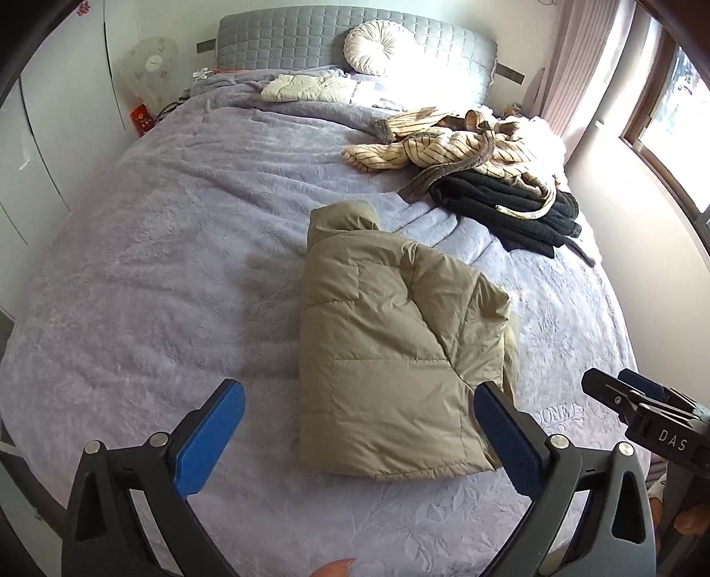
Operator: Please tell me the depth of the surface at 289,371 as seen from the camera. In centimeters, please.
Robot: About 38.5 centimetres from the camera.
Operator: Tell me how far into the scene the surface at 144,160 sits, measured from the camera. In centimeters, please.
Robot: Depth: 67.7 centimetres.
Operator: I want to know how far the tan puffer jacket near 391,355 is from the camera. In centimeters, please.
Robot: About 30.8 centimetres from the camera.
